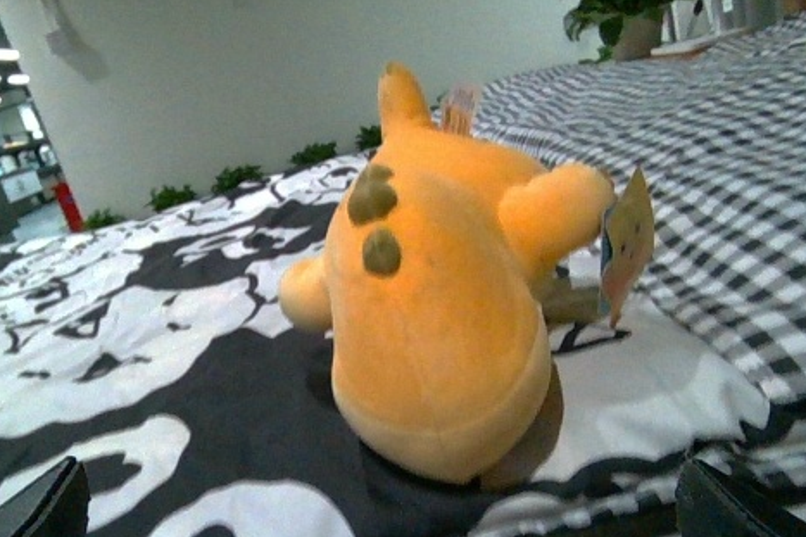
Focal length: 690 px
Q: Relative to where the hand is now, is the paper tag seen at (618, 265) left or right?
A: right
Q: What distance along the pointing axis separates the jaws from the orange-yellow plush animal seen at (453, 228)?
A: around 19.2 cm
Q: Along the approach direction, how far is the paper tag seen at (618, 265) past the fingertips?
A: around 25.0 cm
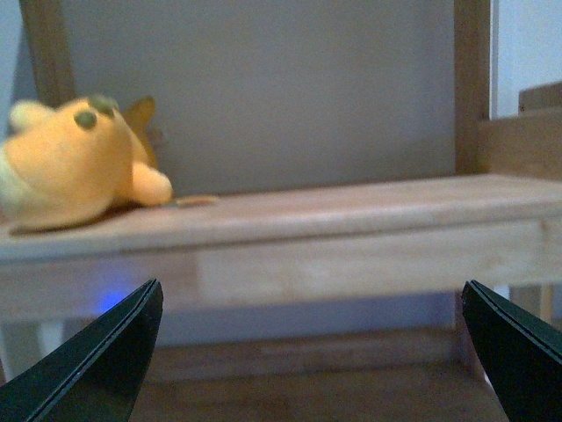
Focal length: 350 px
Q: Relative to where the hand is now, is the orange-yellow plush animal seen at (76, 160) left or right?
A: left
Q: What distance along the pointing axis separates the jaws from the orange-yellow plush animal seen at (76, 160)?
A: around 19.7 cm
